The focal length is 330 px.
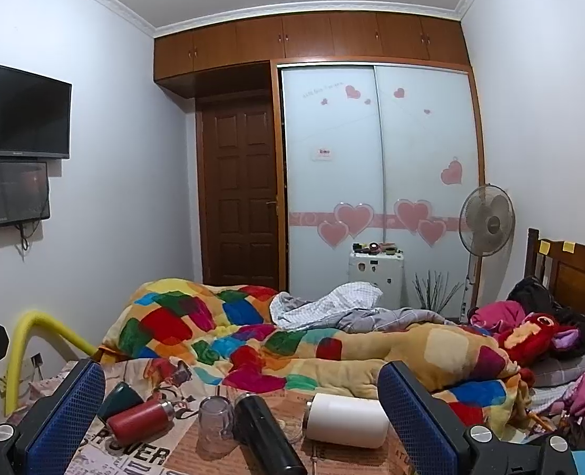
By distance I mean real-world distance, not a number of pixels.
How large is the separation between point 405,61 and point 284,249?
1.74 metres

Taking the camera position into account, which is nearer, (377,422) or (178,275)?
(377,422)

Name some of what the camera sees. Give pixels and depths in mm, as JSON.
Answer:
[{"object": "black flask", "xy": [270, 444], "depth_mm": 414}, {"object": "red flask", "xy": [138, 420], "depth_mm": 458}, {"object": "white tumbler", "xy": [349, 420], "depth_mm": 452}, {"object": "dark green cup", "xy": [119, 398], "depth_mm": 493}]

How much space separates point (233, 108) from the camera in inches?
117.98

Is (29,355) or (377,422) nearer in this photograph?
(377,422)

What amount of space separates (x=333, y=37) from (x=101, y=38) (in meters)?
1.67

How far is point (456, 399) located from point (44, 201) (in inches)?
70.68

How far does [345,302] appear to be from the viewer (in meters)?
1.19

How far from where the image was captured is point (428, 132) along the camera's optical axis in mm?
2183

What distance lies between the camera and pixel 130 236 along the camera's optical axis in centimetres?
213.3

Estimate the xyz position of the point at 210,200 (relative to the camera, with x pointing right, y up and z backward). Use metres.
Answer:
(-0.802, 0.374, -3.133)

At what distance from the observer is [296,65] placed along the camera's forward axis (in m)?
2.24

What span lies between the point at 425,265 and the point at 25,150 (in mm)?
2565

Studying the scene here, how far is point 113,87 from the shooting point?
184.7cm

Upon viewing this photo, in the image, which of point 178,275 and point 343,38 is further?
point 178,275

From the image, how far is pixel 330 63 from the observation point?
7.255ft

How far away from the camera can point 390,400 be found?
0.333 feet

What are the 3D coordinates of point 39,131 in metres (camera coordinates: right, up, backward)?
(-1.188, 0.567, -1.172)
